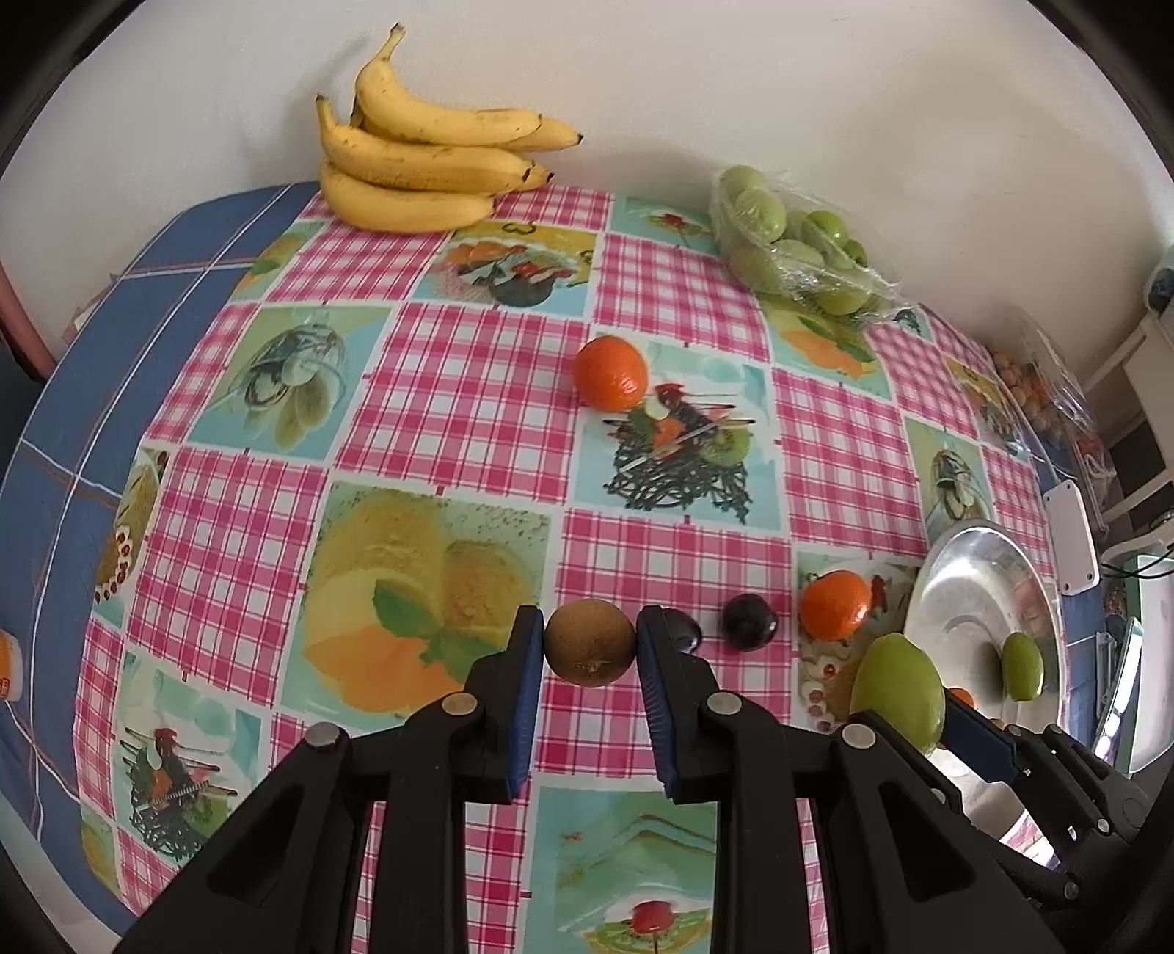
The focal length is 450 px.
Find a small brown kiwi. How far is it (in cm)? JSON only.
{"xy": [588, 643], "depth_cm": 11.3}
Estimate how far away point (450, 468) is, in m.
0.217
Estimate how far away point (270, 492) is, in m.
0.196
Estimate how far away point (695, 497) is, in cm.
23.0
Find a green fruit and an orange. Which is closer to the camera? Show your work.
Green fruit: pixel (899, 684), depth ≈ 11.9 cm
Orange: pixel (609, 369), depth ≈ 21.5 cm
Comparison: 11.9 < 21.5
Answer: green fruit
